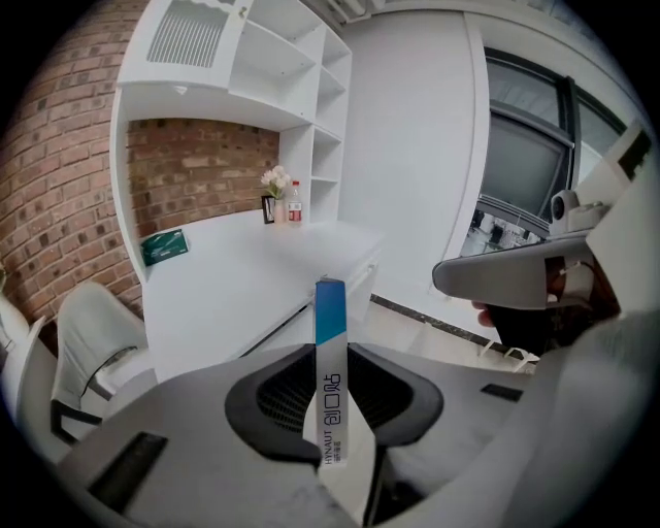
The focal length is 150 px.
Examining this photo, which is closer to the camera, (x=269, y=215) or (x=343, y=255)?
(x=343, y=255)

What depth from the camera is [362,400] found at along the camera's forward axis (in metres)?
0.08

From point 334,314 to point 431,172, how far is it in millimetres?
1178

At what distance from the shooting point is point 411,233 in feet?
3.48

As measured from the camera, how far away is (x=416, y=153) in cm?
83.7

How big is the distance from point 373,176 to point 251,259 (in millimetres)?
1047

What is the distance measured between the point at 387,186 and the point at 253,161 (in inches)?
35.15

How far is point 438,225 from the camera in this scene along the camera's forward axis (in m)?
0.94

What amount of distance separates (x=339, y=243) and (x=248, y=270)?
0.36 m

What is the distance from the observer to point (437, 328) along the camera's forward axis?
1152mm

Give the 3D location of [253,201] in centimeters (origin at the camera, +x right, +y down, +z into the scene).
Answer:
(-43.6, -34.8, 79.4)

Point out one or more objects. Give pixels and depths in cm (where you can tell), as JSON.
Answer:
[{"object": "green packet", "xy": [163, 245]}, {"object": "brick wall", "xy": [62, 186]}, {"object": "bottle", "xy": [297, 207], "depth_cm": 72.2}]

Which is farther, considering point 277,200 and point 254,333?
point 277,200

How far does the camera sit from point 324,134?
0.67m

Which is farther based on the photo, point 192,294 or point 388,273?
point 388,273

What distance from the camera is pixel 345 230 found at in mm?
819

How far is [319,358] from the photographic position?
9.7cm

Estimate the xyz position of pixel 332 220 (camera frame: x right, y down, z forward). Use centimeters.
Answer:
(1.6, -29.0, 102.5)
